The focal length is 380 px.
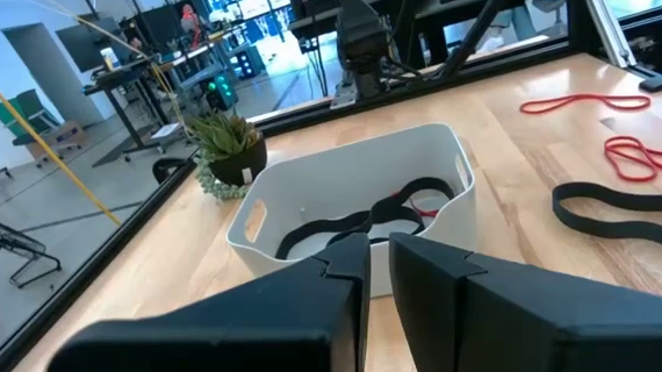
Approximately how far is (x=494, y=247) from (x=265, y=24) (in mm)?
4892

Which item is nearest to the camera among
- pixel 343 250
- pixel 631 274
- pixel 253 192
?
pixel 343 250

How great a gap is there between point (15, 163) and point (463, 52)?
6.607m

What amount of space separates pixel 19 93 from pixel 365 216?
5.960m

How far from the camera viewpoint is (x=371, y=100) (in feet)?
2.262

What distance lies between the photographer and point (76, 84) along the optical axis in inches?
196.08

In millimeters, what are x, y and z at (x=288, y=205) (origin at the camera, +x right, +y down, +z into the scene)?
(-45, 20, 403)

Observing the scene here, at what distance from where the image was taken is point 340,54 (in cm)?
67.8

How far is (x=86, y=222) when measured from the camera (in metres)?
3.120

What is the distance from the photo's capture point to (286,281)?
66 millimetres

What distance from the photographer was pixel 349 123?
2.198ft

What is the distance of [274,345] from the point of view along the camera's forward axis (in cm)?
3.6

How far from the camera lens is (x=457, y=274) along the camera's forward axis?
63 mm

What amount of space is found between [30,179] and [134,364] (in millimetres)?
6361

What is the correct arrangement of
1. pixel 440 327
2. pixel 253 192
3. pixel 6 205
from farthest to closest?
pixel 6 205
pixel 253 192
pixel 440 327

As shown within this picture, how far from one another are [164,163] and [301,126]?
0.899ft

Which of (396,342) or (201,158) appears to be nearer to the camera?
(396,342)

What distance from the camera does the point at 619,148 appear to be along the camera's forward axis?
0.358m

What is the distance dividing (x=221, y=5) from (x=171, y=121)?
1503mm

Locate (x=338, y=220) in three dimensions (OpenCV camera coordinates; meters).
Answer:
(0.008, 0.036, 0.393)

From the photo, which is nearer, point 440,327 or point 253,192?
point 440,327

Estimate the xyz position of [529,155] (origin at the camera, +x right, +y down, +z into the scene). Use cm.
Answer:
(21.5, -3.3, 40.1)
